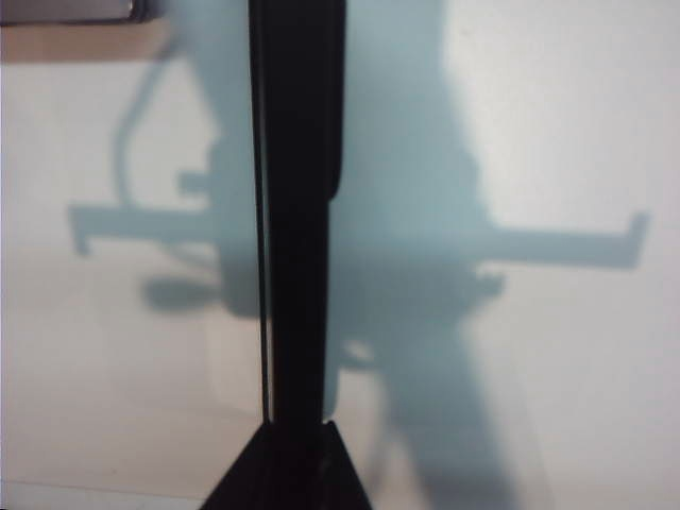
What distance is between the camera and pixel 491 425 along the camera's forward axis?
0.595 ft

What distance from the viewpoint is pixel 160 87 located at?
143 mm

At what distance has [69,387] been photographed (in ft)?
0.640

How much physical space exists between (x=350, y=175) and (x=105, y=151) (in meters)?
0.077

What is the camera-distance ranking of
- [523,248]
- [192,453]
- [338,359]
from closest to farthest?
1. [523,248]
2. [338,359]
3. [192,453]

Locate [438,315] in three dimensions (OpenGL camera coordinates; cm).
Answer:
(3.1, -2.1, -16.5)

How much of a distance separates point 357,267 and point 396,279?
0.014 meters

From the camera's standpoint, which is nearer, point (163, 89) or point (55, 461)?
point (163, 89)

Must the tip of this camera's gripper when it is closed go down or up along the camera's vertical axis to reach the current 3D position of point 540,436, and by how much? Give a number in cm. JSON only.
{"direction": "down", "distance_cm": 3.1}

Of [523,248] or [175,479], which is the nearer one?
[523,248]

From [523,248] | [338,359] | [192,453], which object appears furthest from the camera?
[192,453]

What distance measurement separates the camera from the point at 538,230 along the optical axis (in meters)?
0.149

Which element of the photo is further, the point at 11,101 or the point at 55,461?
the point at 55,461

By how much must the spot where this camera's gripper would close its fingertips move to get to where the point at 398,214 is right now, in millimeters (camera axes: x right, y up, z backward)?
(26, 50, -56)

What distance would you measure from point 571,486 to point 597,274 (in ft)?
0.301

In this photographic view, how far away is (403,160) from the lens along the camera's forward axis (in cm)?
14.5

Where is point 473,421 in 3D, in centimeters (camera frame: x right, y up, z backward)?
(4.8, -6.3, -18.1)

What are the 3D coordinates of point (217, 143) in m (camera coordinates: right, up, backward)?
(-0.040, 0.034, -0.149)

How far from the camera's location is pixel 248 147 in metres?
0.148

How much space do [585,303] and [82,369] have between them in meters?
0.187

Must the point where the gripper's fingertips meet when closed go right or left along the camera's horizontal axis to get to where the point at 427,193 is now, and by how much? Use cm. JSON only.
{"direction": "right", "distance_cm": 3.4}

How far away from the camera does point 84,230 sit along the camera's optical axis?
165 millimetres

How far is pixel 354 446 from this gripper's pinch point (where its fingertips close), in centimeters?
10.5

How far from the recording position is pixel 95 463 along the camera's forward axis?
211 mm

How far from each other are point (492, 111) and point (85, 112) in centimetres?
12.1

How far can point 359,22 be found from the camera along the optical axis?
132mm
